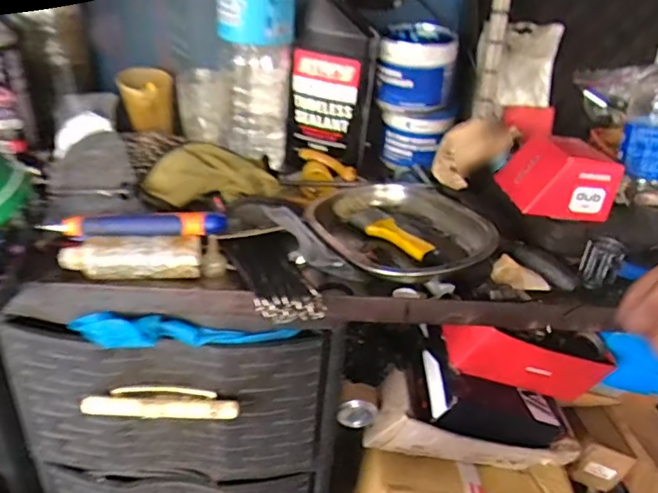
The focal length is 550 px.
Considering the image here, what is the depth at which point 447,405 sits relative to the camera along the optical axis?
662 millimetres

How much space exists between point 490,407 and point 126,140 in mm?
542

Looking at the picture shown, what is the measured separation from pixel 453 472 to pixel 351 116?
487mm

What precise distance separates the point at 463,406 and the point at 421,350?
10.1 cm

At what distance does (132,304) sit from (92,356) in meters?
0.081

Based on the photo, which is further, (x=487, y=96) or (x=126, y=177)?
(x=487, y=96)

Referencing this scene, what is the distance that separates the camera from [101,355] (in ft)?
1.646

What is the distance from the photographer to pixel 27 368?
52.7 cm

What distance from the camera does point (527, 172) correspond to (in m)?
0.571

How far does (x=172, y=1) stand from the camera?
72.2 centimetres

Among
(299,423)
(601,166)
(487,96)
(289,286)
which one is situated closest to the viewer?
(289,286)

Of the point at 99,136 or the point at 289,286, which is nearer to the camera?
the point at 289,286

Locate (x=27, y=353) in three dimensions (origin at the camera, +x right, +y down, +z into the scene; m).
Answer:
(-0.281, 0.099, 0.512)

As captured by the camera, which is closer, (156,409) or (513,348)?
(156,409)

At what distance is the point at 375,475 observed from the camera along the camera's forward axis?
2.323 ft

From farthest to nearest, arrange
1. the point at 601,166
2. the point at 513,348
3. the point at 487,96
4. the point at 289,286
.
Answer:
the point at 487,96, the point at 513,348, the point at 601,166, the point at 289,286

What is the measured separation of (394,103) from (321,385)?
367 millimetres

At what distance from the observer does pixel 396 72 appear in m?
0.681

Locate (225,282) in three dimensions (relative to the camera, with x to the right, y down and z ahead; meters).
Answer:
(-0.098, 0.034, 0.518)

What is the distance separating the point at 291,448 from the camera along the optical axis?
589 mm

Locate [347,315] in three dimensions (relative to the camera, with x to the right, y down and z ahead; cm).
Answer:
(1.6, 6.0, 47.6)

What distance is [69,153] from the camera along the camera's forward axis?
0.634 metres

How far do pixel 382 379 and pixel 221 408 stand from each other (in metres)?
0.253
